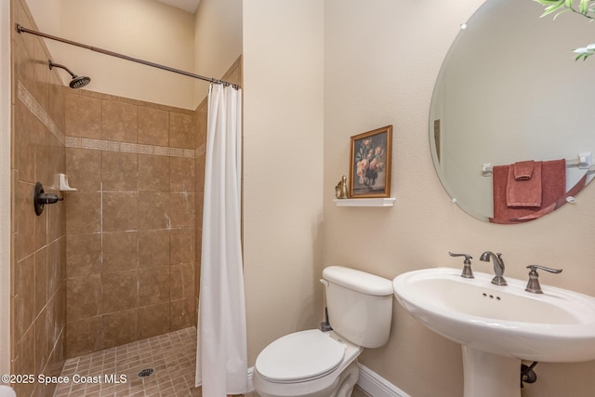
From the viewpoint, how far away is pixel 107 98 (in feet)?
6.84

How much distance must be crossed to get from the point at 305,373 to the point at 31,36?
6.68 ft

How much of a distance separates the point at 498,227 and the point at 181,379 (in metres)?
2.08

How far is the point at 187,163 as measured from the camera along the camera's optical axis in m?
2.41

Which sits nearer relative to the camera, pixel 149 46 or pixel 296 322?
pixel 296 322

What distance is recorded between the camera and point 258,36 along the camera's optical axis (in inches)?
63.7

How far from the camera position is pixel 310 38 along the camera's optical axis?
1.84 m

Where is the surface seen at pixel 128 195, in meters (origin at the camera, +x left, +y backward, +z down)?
(1.43, -2.14, -0.02)

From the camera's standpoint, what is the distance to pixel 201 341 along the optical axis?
4.95 ft

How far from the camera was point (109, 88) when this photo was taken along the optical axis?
83.8 inches

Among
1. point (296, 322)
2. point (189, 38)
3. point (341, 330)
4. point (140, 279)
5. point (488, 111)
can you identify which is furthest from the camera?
point (189, 38)

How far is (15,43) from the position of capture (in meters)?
1.01

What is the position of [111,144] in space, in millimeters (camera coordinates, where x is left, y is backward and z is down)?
(1531, -2076, -443)

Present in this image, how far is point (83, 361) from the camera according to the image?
6.30 feet

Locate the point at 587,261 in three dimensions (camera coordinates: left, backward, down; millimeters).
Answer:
(-945, -825, 206)

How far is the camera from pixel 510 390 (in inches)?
32.9

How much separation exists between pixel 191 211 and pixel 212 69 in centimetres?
128

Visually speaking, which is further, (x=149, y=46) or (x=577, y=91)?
(x=149, y=46)

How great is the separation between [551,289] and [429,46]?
3.77 feet

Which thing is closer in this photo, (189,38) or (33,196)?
(33,196)

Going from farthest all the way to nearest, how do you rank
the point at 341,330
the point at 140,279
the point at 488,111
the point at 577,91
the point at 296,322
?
the point at 140,279 > the point at 296,322 > the point at 341,330 > the point at 488,111 > the point at 577,91

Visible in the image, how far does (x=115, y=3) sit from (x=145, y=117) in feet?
3.45

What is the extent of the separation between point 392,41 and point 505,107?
0.72 meters
